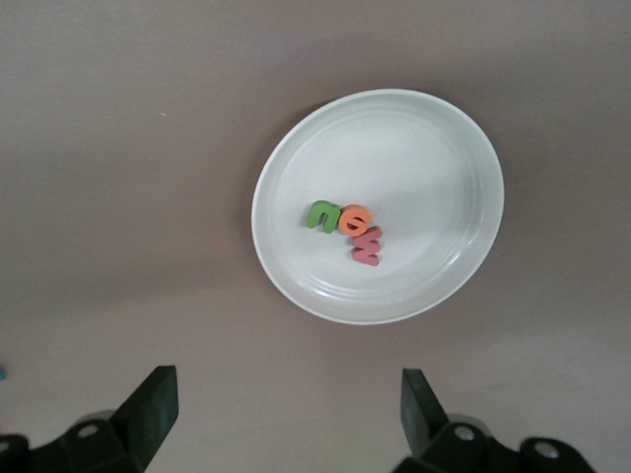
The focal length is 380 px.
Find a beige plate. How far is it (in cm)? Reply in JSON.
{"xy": [462, 148], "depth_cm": 28.6}
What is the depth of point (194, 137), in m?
0.284
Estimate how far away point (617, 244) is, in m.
0.352
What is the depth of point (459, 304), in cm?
37.1
